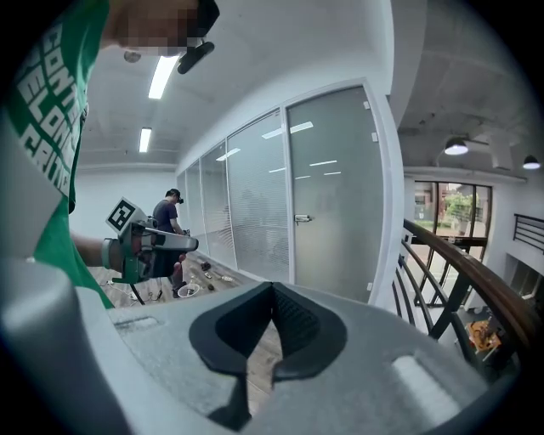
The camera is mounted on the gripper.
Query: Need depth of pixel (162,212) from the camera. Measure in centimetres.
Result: 141.8 centimetres
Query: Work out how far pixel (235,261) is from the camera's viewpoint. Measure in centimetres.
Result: 220.1 centimetres
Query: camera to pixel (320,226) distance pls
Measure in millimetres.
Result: 1263 millimetres
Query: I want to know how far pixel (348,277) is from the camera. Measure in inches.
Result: 44.9 inches
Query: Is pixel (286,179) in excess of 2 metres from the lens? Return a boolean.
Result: False
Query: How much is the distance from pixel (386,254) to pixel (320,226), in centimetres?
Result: 66.7 centimetres
